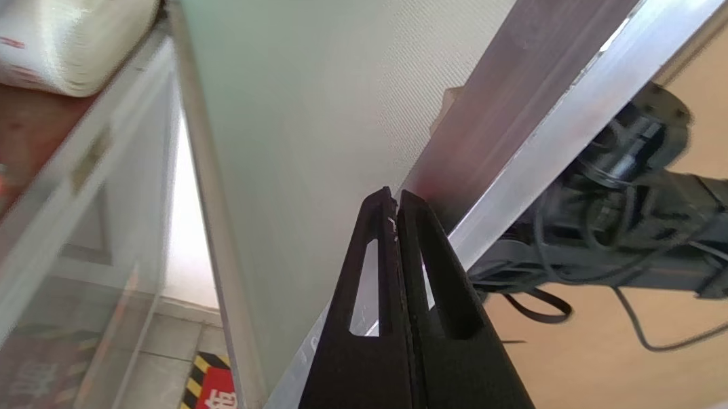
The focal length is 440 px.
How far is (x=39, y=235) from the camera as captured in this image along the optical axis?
0.377m

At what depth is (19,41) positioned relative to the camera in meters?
0.365

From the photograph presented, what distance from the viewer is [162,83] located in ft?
2.166

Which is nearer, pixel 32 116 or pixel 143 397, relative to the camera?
pixel 32 116

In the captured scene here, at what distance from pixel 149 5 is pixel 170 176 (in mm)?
390

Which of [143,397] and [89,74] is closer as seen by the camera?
[89,74]

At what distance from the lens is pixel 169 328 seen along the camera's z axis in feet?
4.529

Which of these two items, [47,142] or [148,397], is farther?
[148,397]

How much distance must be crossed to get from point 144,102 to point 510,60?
588 millimetres

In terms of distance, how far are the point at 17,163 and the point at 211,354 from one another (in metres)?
1.152

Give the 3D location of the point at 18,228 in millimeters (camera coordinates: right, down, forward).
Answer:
(-279, 20, 352)

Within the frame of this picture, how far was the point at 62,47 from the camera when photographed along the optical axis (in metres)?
0.394

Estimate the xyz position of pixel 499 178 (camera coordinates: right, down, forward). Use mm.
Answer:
(37, -7, 120)

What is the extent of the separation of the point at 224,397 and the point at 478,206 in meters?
1.381

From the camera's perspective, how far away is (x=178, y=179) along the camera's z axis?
917mm

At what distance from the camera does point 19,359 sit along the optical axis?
15.54 inches

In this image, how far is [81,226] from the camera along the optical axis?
467 mm
